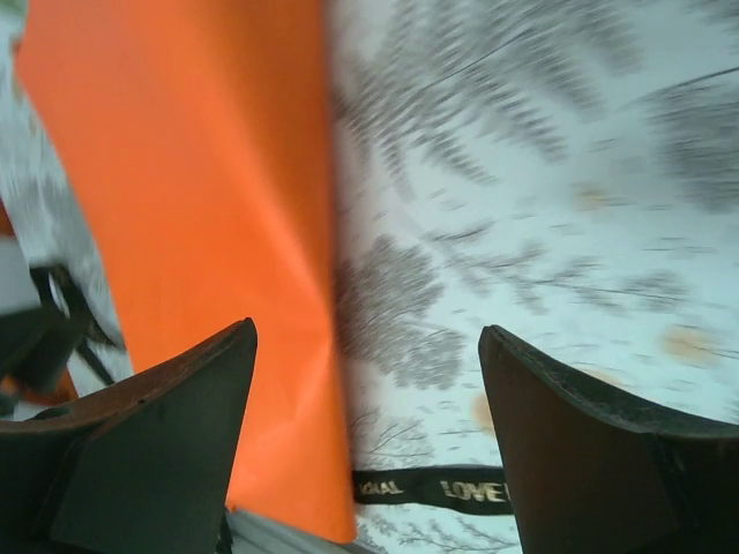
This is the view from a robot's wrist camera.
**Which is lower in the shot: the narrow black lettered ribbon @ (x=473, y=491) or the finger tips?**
the narrow black lettered ribbon @ (x=473, y=491)

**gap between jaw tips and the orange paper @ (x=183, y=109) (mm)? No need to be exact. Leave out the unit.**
156

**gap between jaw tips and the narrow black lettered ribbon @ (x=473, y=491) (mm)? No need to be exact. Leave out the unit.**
162

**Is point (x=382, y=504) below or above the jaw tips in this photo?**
below

